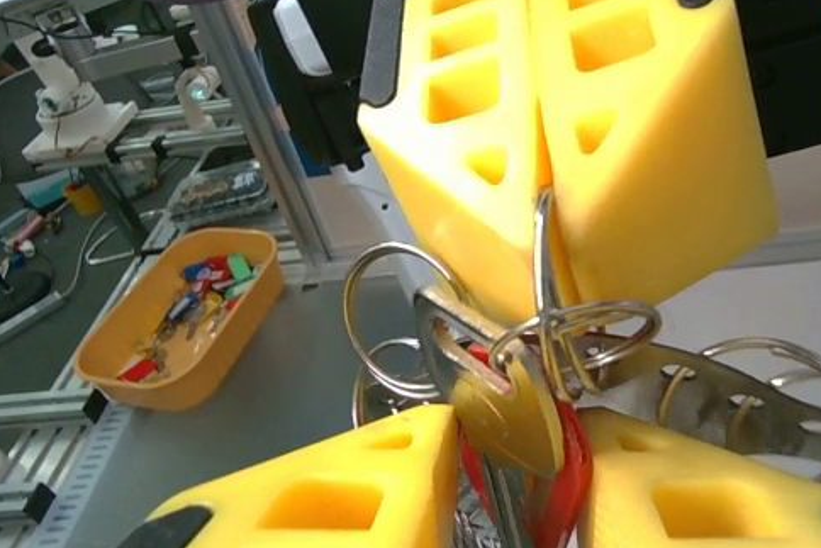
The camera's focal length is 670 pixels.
Input: Give me the width of the orange bin, please. [meters] Return JSON.
Output: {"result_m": 0.250}
Input: Is the orange bin or is the red key seen at column 569, row 486 the farther one from the camera? Return JSON.
Output: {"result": "orange bin"}
